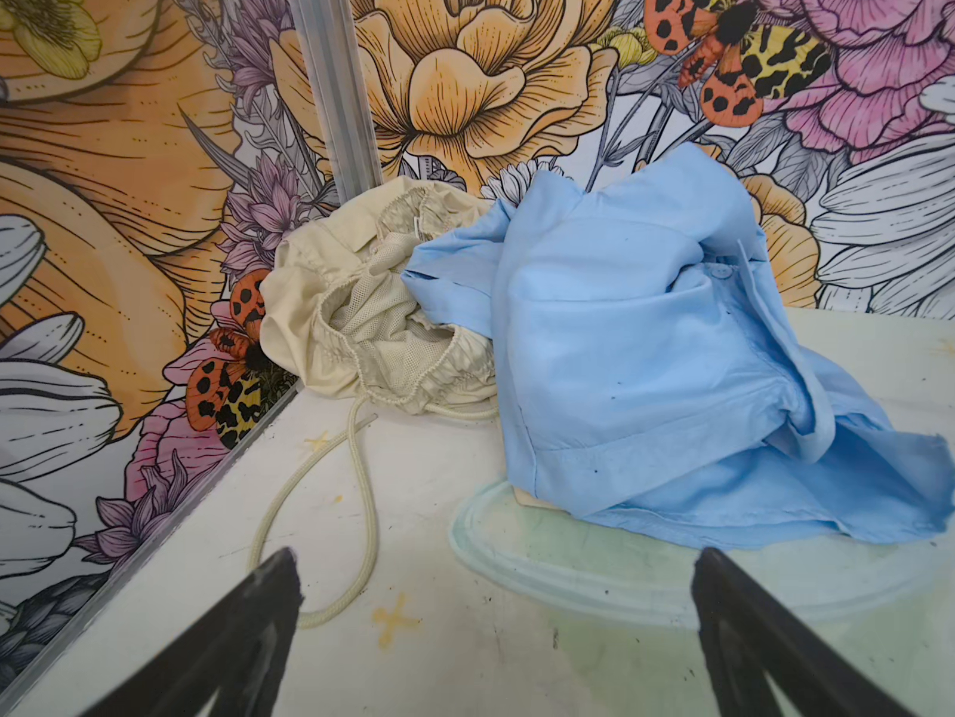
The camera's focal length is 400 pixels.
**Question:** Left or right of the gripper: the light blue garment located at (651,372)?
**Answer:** right

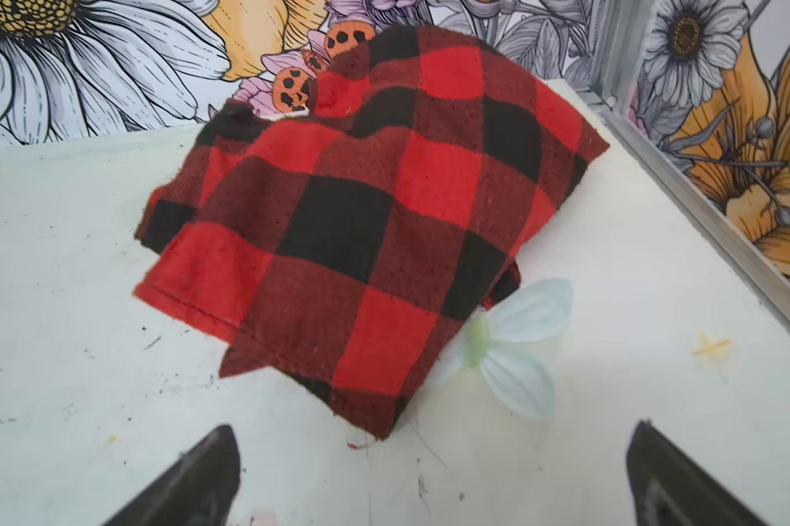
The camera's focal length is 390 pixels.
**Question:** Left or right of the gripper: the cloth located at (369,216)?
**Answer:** left

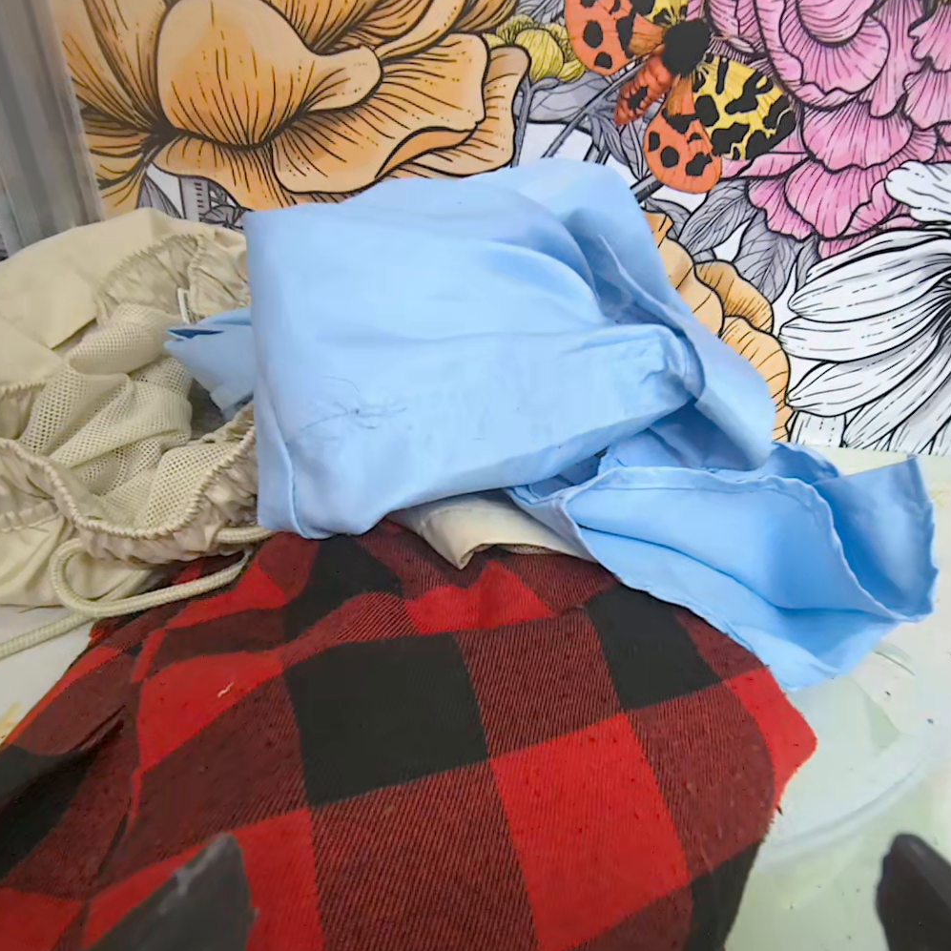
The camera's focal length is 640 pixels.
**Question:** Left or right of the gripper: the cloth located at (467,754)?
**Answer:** left

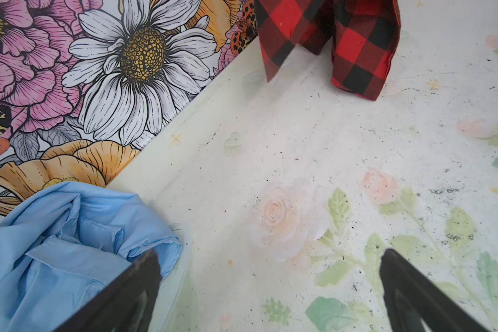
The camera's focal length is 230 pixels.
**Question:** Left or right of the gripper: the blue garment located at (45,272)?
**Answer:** left

